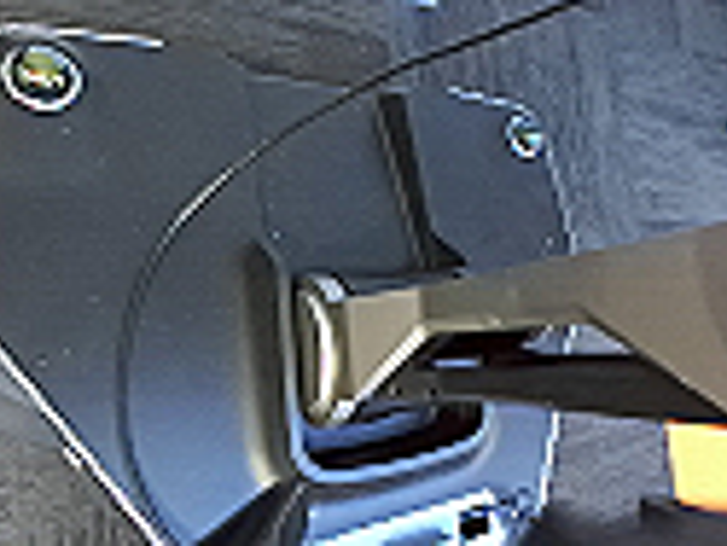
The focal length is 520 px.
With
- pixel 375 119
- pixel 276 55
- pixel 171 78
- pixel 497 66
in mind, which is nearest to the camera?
pixel 171 78

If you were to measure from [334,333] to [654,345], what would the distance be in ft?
0.821

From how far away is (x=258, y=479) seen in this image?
449 millimetres

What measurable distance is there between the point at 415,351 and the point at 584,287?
14.6 centimetres

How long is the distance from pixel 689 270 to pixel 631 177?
1.211m

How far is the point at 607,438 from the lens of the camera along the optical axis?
1.076 meters

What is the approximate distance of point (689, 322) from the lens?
18.4 centimetres

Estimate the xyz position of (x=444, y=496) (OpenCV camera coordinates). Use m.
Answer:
(0.083, 0.229, 0.525)

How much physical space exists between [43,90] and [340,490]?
1.418 feet

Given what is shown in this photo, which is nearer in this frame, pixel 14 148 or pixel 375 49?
pixel 14 148

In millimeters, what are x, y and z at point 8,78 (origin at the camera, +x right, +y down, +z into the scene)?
(-290, -159, 433)

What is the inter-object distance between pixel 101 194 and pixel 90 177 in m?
0.017

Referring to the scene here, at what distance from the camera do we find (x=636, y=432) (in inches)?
44.15

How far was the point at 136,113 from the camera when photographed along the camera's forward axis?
482mm

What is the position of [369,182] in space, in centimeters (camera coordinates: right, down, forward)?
(0.7, -11.0, 64.2)

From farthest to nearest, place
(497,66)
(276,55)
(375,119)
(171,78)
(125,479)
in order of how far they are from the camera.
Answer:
(497,66), (276,55), (375,119), (171,78), (125,479)

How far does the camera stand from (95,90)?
0.467 meters

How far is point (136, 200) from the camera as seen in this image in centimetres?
46.4

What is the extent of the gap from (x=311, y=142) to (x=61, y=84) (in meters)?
0.256

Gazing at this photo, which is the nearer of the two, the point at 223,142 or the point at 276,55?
the point at 223,142

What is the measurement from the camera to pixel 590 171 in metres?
1.180

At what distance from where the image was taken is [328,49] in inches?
35.62
